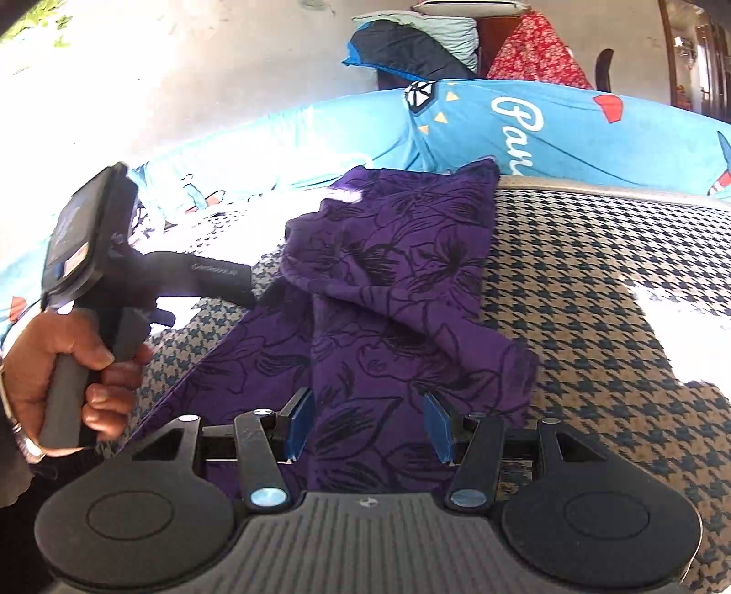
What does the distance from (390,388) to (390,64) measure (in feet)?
4.37

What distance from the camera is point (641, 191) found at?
1.262 feet

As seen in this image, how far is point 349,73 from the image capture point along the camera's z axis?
131.2 centimetres

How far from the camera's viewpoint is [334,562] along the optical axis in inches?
1.62

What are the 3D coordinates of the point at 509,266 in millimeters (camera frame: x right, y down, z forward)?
(140, -50, 314)

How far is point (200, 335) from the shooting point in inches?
12.89

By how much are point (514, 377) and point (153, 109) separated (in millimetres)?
1149

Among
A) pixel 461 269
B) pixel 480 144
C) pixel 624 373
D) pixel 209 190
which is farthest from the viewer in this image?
pixel 209 190

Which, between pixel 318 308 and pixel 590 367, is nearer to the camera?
pixel 590 367

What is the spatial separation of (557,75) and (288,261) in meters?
1.24

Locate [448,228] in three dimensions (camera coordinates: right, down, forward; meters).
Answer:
(0.072, -0.078, 0.288)

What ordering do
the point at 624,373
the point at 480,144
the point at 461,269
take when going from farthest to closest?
the point at 480,144, the point at 461,269, the point at 624,373

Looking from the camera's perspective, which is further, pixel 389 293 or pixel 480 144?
pixel 480 144

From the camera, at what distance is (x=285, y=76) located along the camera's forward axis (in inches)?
42.48

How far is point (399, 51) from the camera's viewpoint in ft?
3.33

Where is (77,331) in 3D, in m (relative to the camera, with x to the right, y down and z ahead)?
(-0.170, 0.008, 0.145)

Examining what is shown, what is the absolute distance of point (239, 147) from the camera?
593 mm

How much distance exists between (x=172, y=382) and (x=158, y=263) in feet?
0.44

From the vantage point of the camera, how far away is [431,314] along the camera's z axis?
0.21 m

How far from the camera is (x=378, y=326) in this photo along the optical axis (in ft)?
0.77

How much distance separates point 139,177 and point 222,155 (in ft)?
0.90

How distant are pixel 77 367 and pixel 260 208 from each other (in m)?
0.48

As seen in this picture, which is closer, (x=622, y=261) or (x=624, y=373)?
(x=624, y=373)
